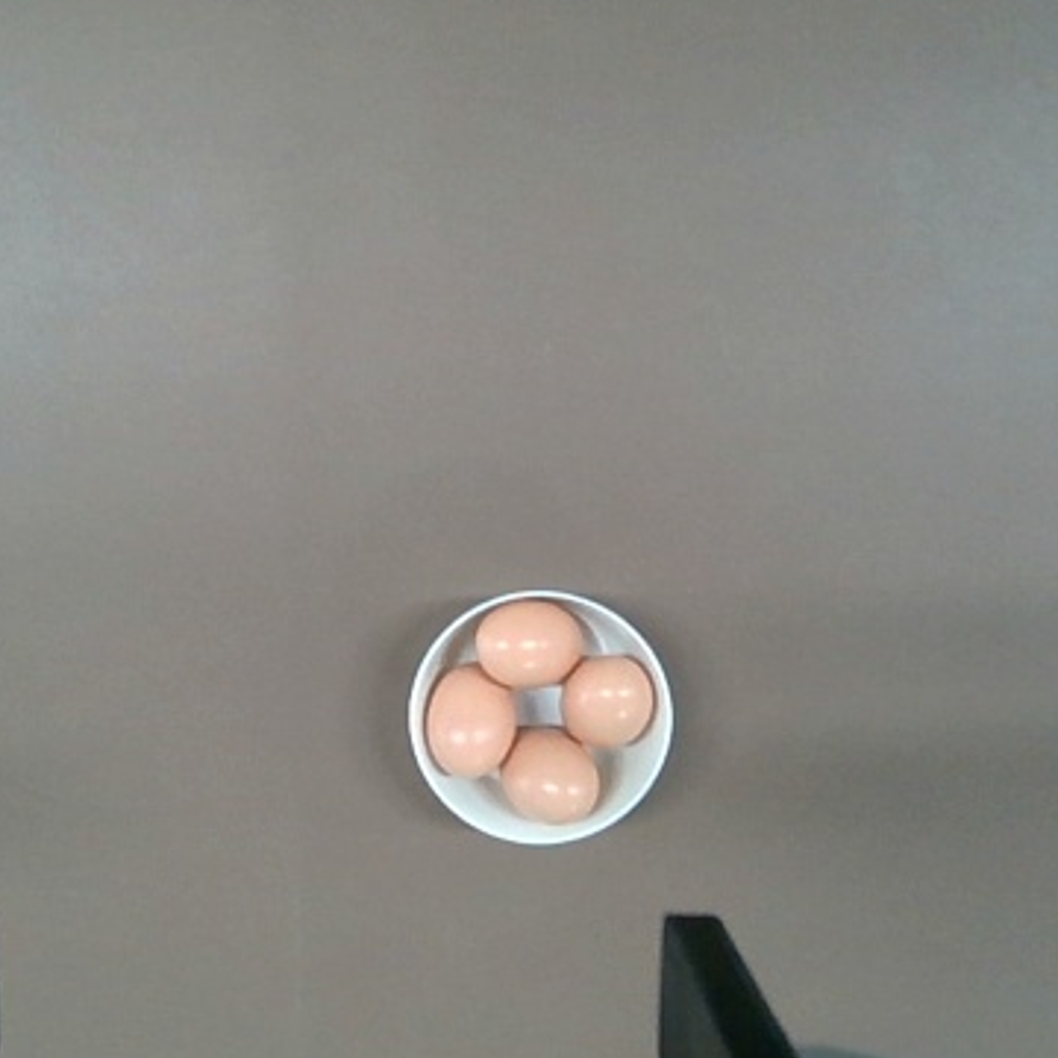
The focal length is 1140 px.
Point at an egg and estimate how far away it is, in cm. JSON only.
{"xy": [527, 639], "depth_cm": 51.4}
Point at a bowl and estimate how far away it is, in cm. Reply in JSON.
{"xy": [630, 768], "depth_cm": 52.8}
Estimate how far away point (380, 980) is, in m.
0.590
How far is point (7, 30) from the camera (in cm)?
54.1
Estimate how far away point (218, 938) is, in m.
0.593
